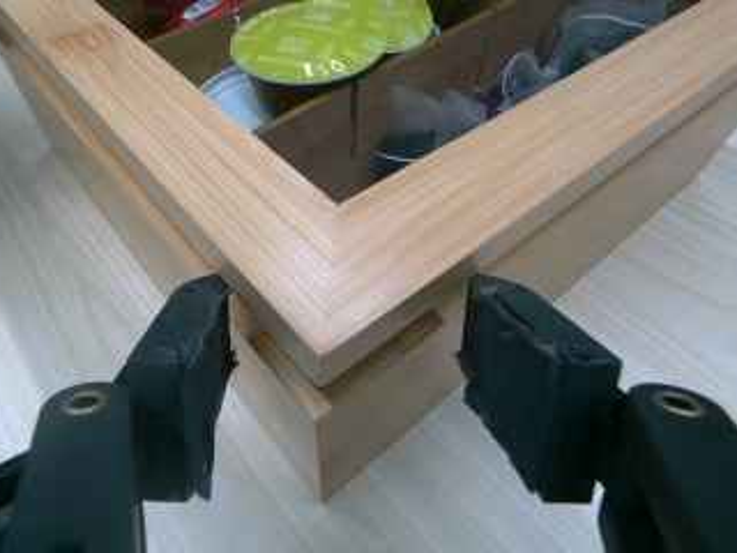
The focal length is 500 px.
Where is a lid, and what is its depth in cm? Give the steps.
Pixel: (309, 42)
Endpoints: (231, 43), (383, 43)
Span in the image = 383 - 231 = 152 px
True span ≈ 5.1 cm
Distance from the camera = focal length · true span / span in the image = 500 · 5.1 / 152 = 16.8 cm
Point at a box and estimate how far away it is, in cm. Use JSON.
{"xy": [346, 259], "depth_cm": 8.8}
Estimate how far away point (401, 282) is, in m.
0.085
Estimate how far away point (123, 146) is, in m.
0.114
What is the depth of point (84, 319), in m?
0.203
